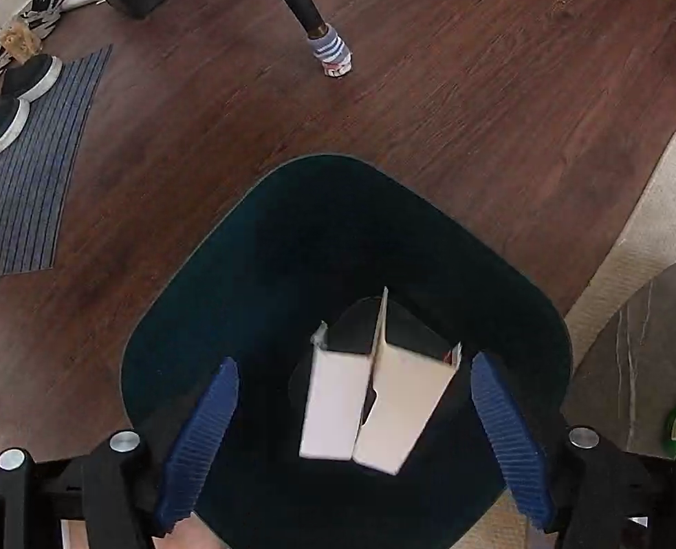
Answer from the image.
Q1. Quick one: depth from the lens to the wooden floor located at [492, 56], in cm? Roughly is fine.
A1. That's 58 cm.

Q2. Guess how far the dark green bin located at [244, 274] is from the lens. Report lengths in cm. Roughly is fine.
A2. Approximately 31 cm.

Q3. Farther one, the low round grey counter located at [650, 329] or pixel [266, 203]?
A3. Farther: the low round grey counter located at [650, 329]

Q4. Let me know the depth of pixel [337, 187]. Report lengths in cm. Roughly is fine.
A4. Maybe 28 cm.

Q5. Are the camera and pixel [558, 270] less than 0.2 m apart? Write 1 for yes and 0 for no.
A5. 0

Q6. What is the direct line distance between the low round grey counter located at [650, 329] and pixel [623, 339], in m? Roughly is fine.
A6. About 0.03 m, straight-line.

